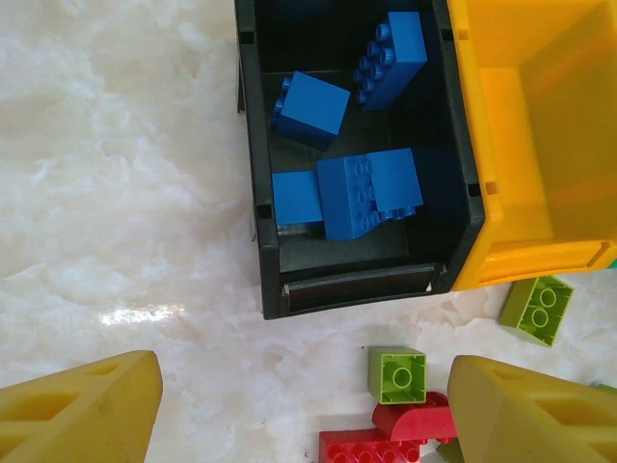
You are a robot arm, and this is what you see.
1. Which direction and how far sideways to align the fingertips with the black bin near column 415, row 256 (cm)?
7.6 right
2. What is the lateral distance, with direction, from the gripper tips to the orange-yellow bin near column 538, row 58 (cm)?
17.2 right
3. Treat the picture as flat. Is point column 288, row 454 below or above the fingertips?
below
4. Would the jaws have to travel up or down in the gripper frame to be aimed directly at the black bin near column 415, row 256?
down
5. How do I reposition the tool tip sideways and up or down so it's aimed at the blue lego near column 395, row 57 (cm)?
5.2 right / 6.8 up
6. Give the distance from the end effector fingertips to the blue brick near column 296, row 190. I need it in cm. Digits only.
14.8
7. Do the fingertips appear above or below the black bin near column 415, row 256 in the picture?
below
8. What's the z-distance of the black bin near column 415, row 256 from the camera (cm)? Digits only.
26.3
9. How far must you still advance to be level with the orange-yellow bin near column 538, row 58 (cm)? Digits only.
23.7
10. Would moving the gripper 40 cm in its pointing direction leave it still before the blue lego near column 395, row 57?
no
